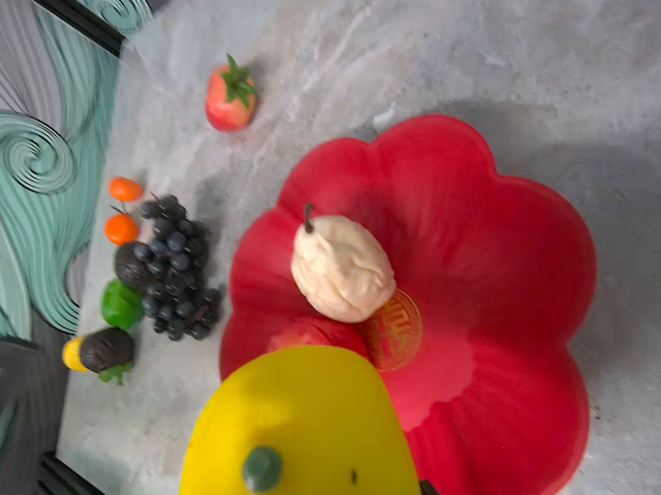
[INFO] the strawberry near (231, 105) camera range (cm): 37.8
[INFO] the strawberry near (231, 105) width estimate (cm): 5.5
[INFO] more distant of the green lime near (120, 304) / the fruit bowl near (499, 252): green lime
